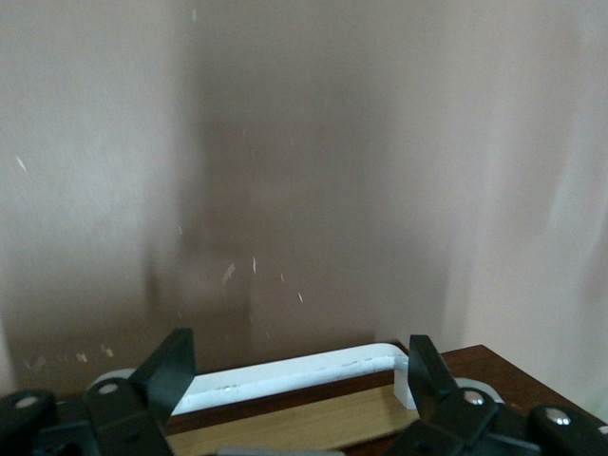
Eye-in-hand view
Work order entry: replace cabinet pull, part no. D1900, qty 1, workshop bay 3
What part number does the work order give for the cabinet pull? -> D1900
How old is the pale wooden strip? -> I can't tell its age from the photo.
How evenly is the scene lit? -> The lighting is uneven, with soft bright patches and darker shadowy areas across the background surface.
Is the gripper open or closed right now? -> It is open, with its two black fingers spread apart.
Give me the range from the camera to the white bar handle seen at (294, 371). In cm, please. -> 23.4
Point (316, 306) or point (580, 214): which one is nearer the camera? -> point (316, 306)
